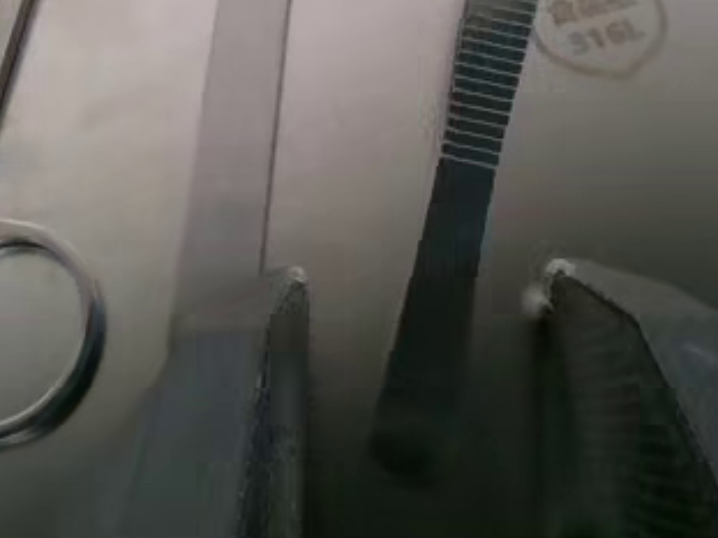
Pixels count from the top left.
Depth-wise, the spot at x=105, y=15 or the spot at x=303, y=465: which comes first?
spot at x=303, y=465

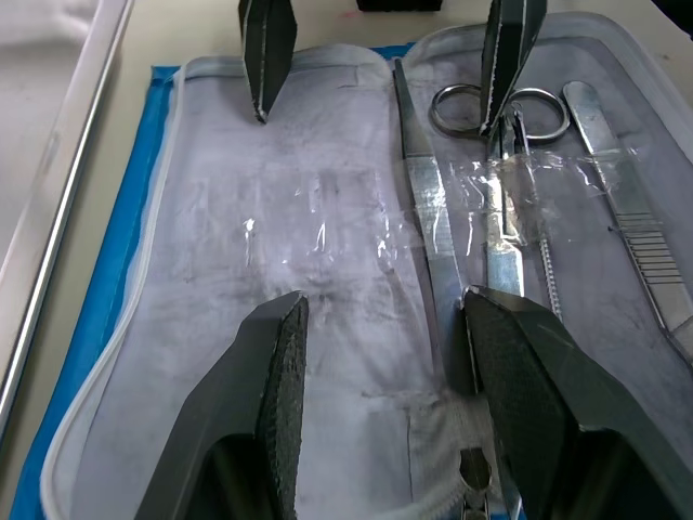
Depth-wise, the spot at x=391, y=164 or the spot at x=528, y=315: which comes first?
spot at x=528, y=315

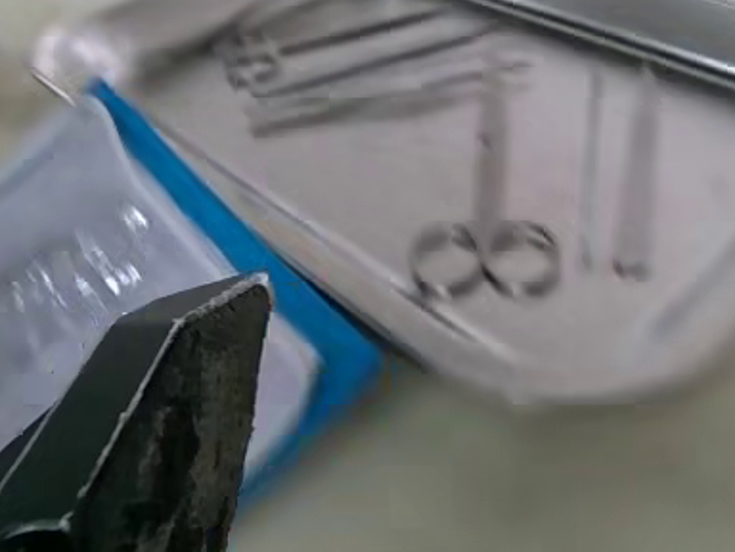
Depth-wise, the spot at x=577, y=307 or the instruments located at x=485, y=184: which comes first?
spot at x=577, y=307

